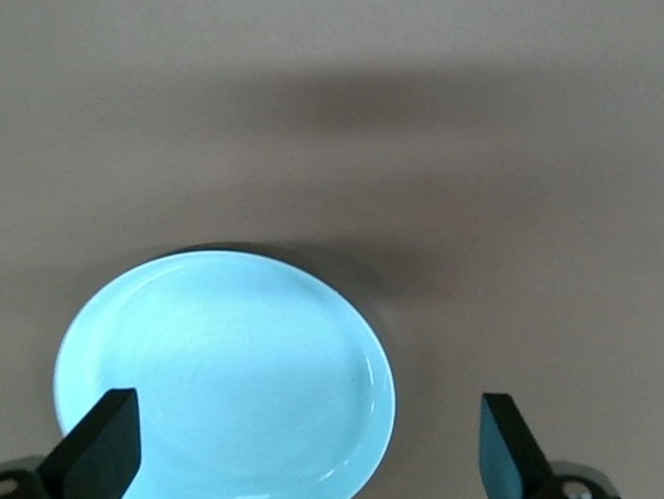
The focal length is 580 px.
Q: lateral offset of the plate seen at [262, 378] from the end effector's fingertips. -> 4.0 cm left
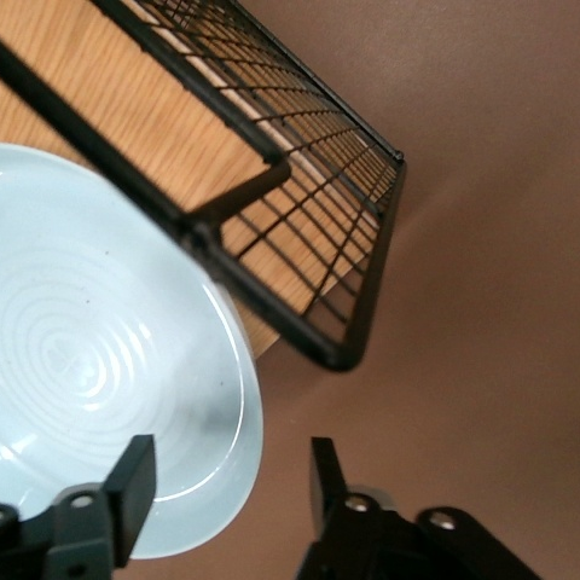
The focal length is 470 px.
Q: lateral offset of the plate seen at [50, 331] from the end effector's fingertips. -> 7.8 cm left
